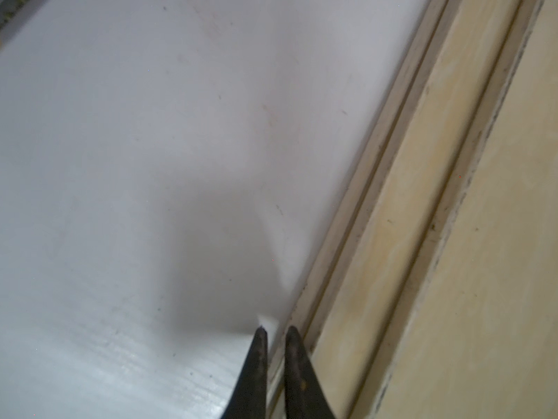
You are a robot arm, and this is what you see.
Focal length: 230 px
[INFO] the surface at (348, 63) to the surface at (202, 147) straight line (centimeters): 7.1
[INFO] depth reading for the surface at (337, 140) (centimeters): 10.3
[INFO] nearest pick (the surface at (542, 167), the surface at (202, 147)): surface at (202, 147)
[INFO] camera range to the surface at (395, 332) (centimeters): 10.3
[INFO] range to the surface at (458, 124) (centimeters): 10.6
